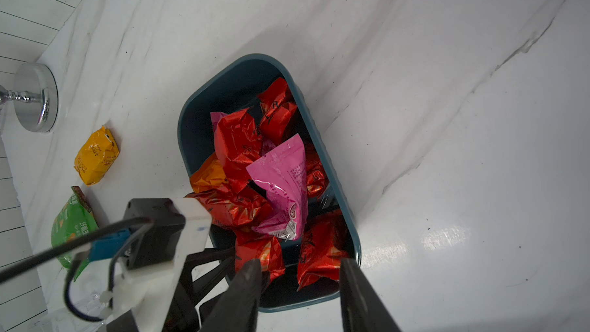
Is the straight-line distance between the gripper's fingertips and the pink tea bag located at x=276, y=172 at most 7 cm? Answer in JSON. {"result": false}
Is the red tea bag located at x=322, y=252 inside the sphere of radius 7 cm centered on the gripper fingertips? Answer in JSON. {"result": false}
